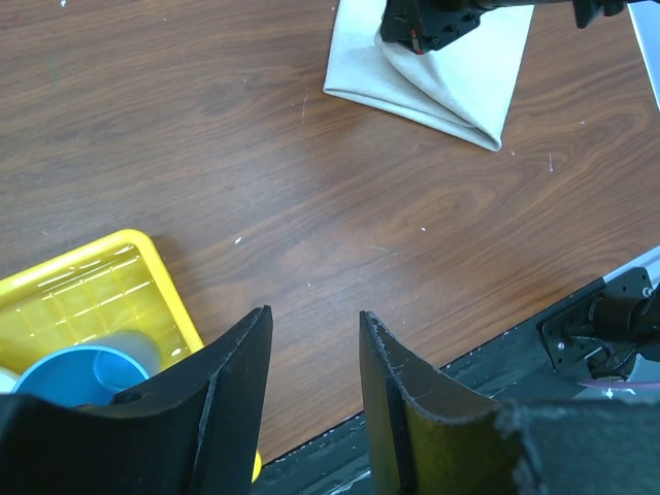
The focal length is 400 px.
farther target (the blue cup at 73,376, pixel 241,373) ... The blue cup at 73,376
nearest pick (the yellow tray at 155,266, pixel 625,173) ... The yellow tray at 155,266
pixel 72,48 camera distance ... 14.7 inches
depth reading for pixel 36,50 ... 14.4 inches
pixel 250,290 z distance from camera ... 16.4 inches
